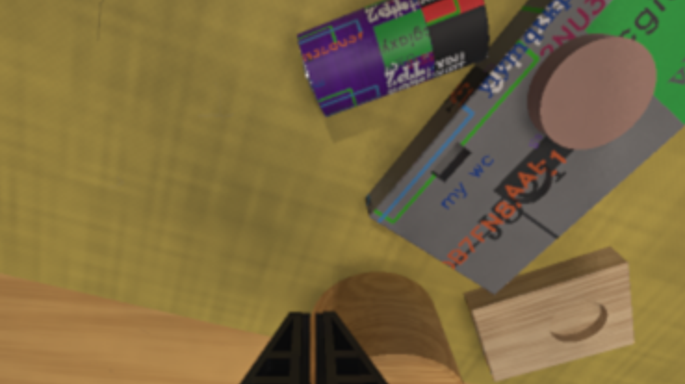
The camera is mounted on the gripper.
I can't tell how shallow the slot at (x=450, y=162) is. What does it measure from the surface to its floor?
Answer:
approx. 0.007 m
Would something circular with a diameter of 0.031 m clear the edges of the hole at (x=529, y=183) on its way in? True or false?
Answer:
false
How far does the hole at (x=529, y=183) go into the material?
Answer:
approx. 0.005 m
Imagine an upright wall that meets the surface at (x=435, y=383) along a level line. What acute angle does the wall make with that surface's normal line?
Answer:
approx. 0°
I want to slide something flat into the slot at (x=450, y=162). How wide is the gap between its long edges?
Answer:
approx. 0.007 m
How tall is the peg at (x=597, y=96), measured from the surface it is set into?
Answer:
approx. 0.009 m
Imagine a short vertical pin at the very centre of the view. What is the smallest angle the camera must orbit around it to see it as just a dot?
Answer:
approx. 26°
